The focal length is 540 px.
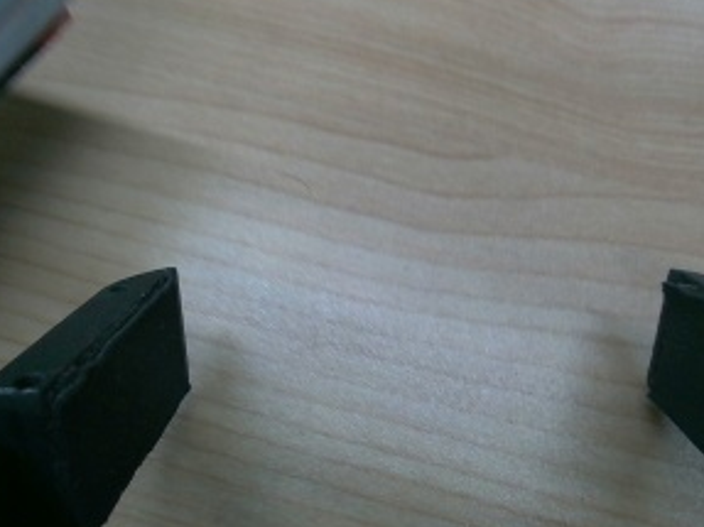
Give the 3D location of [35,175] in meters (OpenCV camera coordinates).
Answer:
(-0.072, -0.020, 0.123)

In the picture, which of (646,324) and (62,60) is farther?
(62,60)

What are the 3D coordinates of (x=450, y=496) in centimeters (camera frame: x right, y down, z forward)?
(1.8, 4.2, 9.5)

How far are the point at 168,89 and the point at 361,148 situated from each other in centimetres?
5.0

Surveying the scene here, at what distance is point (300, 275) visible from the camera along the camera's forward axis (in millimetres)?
111

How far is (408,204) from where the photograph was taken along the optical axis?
0.379ft

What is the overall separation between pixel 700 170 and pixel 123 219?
0.128m

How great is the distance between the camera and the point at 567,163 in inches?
4.62

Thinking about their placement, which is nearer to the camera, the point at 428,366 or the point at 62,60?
the point at 428,366

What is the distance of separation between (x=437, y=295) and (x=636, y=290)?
4.0cm

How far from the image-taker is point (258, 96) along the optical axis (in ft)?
0.418

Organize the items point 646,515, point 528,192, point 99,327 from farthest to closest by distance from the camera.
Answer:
1. point 528,192
2. point 646,515
3. point 99,327

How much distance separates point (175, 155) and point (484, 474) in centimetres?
9.4

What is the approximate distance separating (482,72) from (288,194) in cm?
5.6

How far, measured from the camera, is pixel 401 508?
0.095 meters

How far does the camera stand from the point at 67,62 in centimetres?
13.4

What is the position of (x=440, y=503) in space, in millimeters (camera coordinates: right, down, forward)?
(16, 43, 95)

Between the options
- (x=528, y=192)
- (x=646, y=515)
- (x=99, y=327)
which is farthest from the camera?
(x=528, y=192)

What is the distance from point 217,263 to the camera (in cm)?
11.3

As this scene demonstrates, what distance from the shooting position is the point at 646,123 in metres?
0.120

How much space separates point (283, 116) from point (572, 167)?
0.067m

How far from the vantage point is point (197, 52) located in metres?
0.133

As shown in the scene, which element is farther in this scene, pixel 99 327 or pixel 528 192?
pixel 528 192
